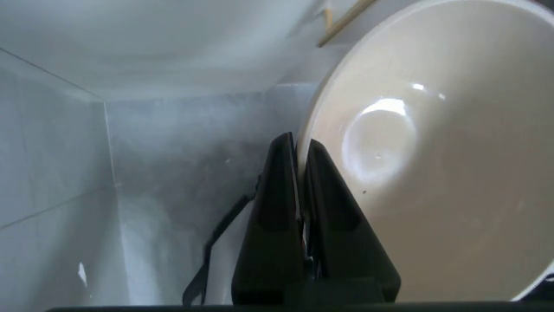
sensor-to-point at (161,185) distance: 31.3 inches
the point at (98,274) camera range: 24.3 inches
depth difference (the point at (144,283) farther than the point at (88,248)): 8.2 inches
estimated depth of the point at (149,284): 31.7 inches
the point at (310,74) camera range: 30.2 inches
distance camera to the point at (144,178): 30.8 inches
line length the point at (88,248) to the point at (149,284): 10.9 inches
